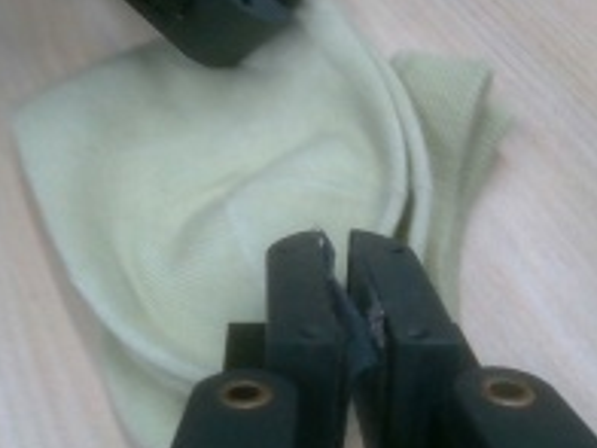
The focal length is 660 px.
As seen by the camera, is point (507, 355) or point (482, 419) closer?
point (482, 419)

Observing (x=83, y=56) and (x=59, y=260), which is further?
(x=83, y=56)

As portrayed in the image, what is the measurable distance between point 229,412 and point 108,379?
7.3 centimetres

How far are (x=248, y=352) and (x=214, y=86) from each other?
0.096 metres

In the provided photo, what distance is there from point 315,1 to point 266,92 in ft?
0.091

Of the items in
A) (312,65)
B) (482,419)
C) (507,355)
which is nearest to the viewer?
(482,419)

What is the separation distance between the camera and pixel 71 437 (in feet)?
0.420

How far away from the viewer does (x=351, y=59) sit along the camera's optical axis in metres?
0.145

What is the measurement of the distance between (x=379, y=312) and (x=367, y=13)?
0.111 metres

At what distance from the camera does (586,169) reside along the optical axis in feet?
0.474

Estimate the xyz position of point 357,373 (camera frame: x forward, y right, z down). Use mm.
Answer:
(78, 7, 18)

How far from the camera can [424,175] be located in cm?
12.1

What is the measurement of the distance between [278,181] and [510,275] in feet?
0.166

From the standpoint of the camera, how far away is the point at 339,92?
14.4 centimetres

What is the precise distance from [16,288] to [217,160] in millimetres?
53

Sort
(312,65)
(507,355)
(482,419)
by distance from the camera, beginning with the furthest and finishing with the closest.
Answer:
(312,65)
(507,355)
(482,419)

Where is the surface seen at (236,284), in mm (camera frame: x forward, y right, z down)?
(118, -11, 11)

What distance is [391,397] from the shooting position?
72 millimetres

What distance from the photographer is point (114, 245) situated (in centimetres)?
13.4

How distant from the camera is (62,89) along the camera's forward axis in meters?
0.162

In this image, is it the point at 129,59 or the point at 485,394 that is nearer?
the point at 485,394

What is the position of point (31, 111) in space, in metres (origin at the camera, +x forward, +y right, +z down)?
(0.160, -0.065, -0.028)

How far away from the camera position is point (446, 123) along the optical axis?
13.4 centimetres
